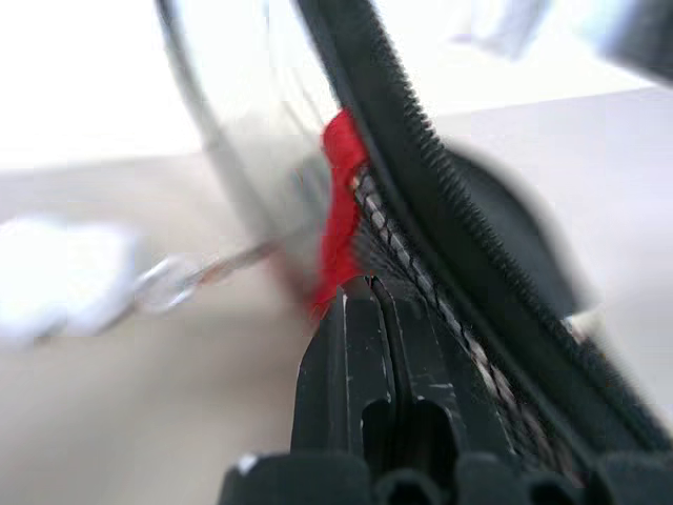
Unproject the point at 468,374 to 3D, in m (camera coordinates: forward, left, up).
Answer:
(0.065, -0.021, -0.019)

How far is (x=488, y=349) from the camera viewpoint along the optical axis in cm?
7.4

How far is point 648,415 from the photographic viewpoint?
7.1cm

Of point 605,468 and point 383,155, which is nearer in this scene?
point 605,468

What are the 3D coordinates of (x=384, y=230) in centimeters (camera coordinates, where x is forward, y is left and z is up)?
(8.4, -1.0, 0.5)

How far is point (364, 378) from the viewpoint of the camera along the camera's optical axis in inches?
2.42

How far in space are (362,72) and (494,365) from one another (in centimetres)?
5.9

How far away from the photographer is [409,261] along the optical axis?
8.1 cm

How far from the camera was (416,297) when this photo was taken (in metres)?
0.078

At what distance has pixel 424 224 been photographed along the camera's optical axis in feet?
0.250

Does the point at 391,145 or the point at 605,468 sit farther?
the point at 391,145

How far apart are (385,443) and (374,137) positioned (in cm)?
5.4

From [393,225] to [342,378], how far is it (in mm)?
32

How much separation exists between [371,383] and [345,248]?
56mm

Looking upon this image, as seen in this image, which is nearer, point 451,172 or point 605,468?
point 605,468

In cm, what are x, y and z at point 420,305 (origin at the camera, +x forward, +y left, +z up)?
(7.7, -1.5, -0.9)

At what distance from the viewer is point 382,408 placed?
61 mm

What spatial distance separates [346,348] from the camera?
0.066 meters

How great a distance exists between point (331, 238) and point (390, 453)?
0.063 meters

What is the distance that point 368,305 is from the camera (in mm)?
77

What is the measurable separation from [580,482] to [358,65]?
0.272ft
